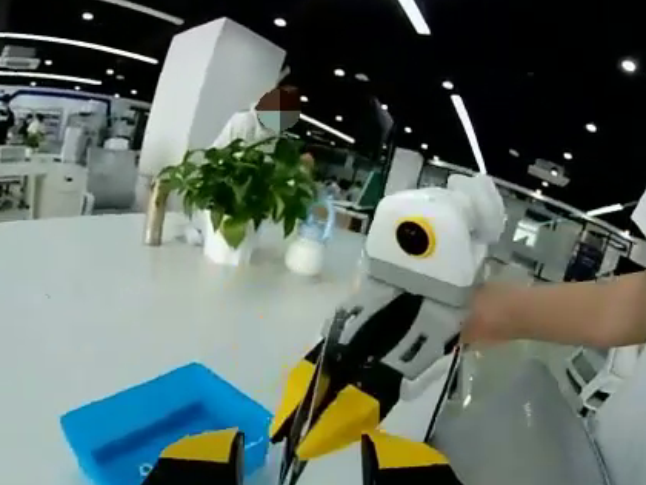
Please tell me the depth of the surface at (379, 234) as seen from the camera. Roughly is fine. Answer: 209 millimetres
camera to the surface at (439, 302) distance pls
Roughly is fine. Answer: 198 millimetres
From the camera, how far is the surface at (266, 413)? Roughly is fine. Answer: 269 millimetres
What's the depth to the surface at (153, 434)? Roughly is fine. Answer: 244 millimetres
In this picture, how far from the camera is the surface at (414, 163)? Roughly is fine. Answer: 5243 millimetres
Is the gap between the camera and the surface at (63, 230) smaller than 1600 millimetres? Return a boolean. Answer: true
